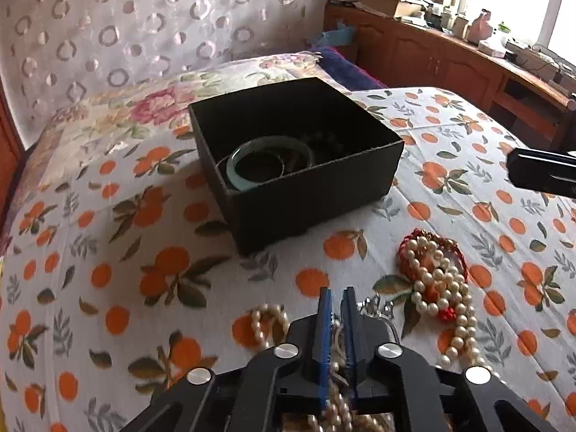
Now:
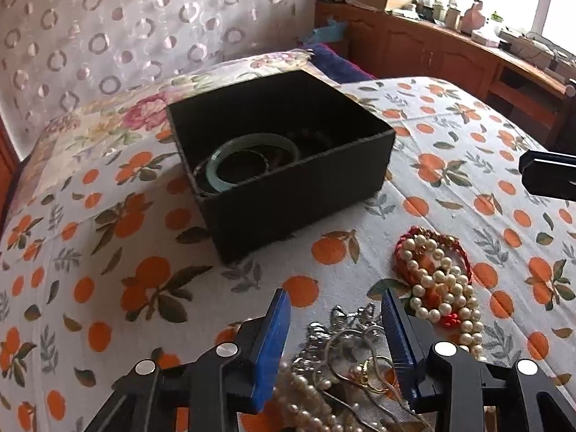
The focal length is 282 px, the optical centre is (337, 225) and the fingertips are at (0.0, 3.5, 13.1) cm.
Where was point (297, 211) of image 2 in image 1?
[312, 210]
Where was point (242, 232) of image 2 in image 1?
[261, 227]
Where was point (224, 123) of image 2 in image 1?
[241, 125]
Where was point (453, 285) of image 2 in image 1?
[451, 283]
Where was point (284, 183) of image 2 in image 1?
[301, 185]
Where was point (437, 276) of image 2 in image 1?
[436, 274]
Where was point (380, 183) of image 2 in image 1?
[387, 188]
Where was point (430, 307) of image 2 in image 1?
[429, 302]
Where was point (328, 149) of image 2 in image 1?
[344, 155]
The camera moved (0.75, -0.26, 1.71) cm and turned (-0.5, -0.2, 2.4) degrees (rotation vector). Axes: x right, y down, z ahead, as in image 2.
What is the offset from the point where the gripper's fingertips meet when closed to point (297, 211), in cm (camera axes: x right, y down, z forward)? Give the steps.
Match in image 1: (312, 210)
Lens distortion: small
Corrected for the turn = (312, 210) rotated by (0.5, 0.2, -2.4) degrees = (312, 209)
Parallax in x = 312 - 297 = 15 px
Pixels from centre = 312 - 337 = -25 px
Depth = (focal length × move right - pixels from centre × move ahead) / parallax = (282 × 0.75 - (-25) × 1.71) / 15 = (211.5 - (-42.75)) / 15 = 254.25 / 15 = 16.9 cm
Right of the camera = (x - centre x) × depth / focal length = (297 - 337) × 16.9 / 282 = -2.4 cm
Down from the camera = (y - centre y) × depth / focal length = (211 - 225) × 16.9 / 282 = -0.8 cm
From the fingertips = (right, down, depth) - fingertips = (-2.4, -0.8, 16.9) - (0.0, 3.5, 13.1) = (-2.4, -4.3, 3.8) cm
Between the fingers? no
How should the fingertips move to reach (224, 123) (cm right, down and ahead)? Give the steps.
Match in image 1: (241, 125)
Lens distortion: too large to triangulate
Estimated depth ≈ 21.4 cm
Right of the camera ≈ -9.5 cm
Down from the camera ≈ -8.6 cm
From the fingertips = (right, down, depth) - fingertips = (-9.5, -8.6, 21.4) - (0.0, 3.5, 13.1) = (-9.5, -12.1, 8.3) cm
Between the fingers? no
